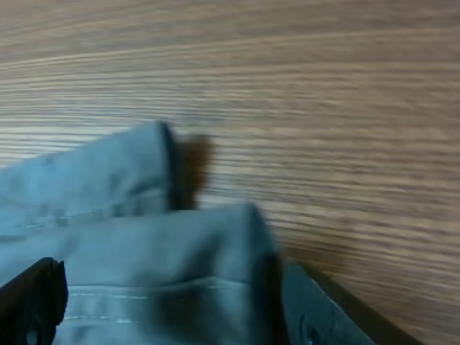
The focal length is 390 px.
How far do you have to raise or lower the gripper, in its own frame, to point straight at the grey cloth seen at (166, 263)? down: 27mm
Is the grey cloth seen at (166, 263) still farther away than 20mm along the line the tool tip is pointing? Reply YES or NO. YES
